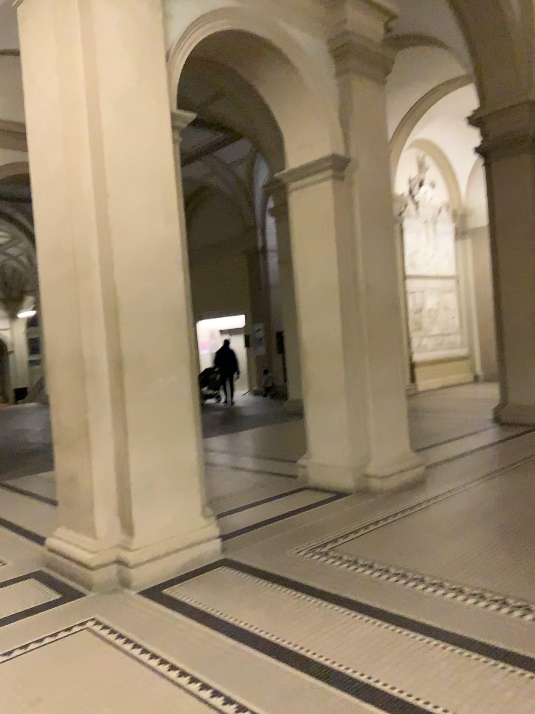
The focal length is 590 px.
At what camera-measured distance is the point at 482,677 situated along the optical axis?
7.87ft

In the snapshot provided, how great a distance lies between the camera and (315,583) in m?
3.42

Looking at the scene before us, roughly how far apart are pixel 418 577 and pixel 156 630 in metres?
1.49

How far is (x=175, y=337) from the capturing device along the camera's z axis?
13.1ft

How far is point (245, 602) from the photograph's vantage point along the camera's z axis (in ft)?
10.6

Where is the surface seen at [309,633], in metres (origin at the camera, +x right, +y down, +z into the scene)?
(0.21, 1.36, 2.85)

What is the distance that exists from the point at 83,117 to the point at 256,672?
3314mm

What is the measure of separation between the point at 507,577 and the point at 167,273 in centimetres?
278

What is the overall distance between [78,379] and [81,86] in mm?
1878

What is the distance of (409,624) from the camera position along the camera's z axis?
9.37 ft

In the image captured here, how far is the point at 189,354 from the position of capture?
408 centimetres

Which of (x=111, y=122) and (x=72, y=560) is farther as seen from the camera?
(x=72, y=560)

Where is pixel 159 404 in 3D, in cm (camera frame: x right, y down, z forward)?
(-71, 37, 393)

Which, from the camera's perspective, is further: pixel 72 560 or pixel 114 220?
pixel 72 560

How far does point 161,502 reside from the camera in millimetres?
3865

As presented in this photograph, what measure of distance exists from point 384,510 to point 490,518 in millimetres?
794

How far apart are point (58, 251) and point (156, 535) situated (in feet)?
6.38

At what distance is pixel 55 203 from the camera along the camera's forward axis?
3850 millimetres

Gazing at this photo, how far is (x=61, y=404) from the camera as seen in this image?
156 inches

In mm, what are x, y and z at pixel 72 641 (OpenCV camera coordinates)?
(-972, 1464, 2973)
